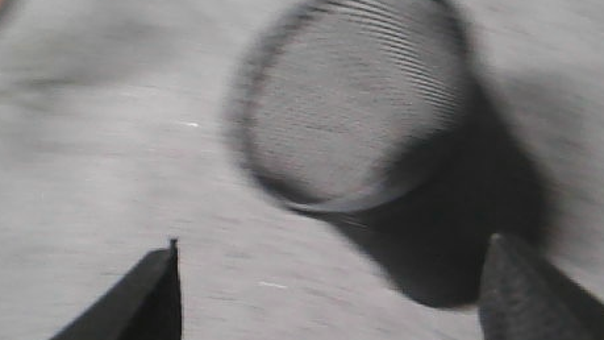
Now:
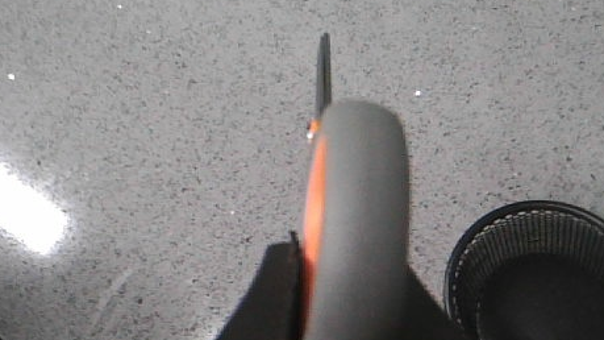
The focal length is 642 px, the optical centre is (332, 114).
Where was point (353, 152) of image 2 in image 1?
moved
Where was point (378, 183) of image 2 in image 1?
moved
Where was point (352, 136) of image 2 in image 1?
moved
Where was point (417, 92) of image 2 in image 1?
hidden
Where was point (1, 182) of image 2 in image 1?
out of view
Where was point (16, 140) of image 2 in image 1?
out of view
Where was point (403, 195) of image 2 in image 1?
moved
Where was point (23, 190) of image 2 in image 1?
out of view
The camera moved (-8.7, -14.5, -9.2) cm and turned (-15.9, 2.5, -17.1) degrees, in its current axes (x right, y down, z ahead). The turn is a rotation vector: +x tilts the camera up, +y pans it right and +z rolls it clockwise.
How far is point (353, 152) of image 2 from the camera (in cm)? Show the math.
Same point in image 1: it moved, so can't triangulate
Depth ≈ 7.7 cm
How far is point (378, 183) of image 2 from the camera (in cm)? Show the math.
Same point in image 1: it moved, so can't triangulate
Depth ≈ 7.5 cm
